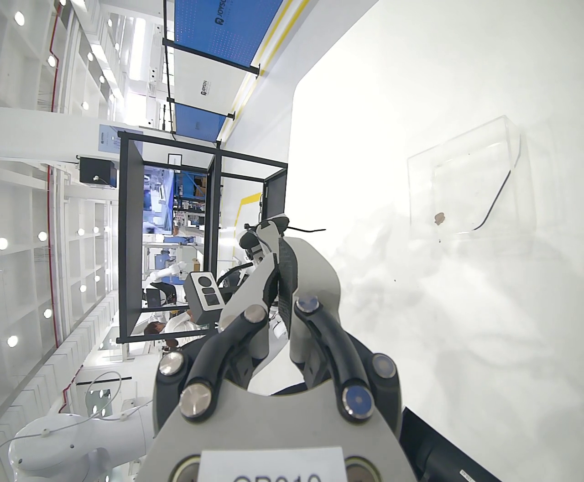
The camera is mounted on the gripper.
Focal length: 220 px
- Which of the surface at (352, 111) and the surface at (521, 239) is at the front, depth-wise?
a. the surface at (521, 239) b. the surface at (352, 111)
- a
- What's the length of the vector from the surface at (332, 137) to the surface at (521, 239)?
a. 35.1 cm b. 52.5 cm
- a
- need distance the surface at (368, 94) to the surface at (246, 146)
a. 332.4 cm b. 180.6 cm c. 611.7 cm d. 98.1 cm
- a
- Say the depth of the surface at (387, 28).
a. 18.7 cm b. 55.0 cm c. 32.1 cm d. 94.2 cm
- c
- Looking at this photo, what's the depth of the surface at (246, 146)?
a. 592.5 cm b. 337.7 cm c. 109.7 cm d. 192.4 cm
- b
